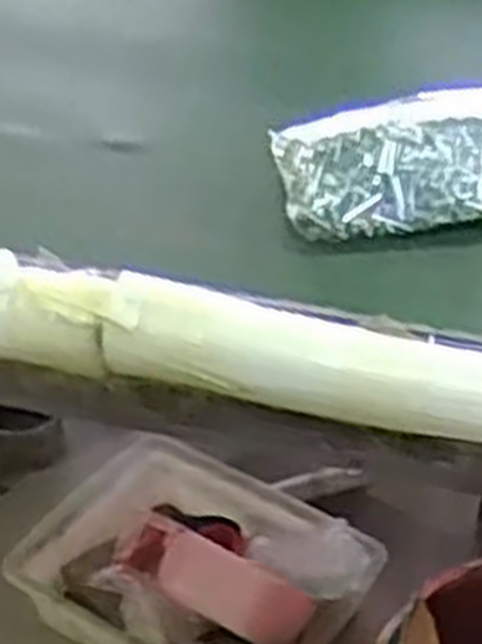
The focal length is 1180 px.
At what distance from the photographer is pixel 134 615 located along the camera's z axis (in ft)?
5.664

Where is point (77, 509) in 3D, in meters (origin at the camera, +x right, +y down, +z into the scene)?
(-0.263, 0.301, 1.897)

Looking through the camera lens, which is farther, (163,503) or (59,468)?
(59,468)

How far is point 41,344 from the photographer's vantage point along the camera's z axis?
0.964m

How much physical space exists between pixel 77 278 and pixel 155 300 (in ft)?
0.270

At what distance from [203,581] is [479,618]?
41.9 cm

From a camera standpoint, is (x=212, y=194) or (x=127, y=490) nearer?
(x=212, y=194)

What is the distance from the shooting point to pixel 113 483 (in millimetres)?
1994

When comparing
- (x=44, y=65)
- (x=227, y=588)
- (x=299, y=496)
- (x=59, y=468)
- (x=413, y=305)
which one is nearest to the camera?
(x=413, y=305)

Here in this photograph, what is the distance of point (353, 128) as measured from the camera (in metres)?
1.122

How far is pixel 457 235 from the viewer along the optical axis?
3.612 feet

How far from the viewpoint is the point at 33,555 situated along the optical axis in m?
1.797

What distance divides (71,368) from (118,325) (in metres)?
0.065

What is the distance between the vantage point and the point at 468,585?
153.3 cm

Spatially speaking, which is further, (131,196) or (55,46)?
(55,46)

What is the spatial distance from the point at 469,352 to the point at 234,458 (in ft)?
3.687

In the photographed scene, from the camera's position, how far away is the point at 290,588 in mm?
1717

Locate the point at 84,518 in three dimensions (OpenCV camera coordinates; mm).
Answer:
(-250, 313, 1882)

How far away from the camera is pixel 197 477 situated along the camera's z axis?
1990 millimetres

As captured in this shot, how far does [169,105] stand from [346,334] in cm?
44.2

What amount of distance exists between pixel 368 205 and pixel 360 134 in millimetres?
82

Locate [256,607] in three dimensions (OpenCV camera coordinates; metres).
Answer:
(0.021, 0.422, 1.712)

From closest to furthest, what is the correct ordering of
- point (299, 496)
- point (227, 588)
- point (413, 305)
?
point (413, 305) → point (227, 588) → point (299, 496)
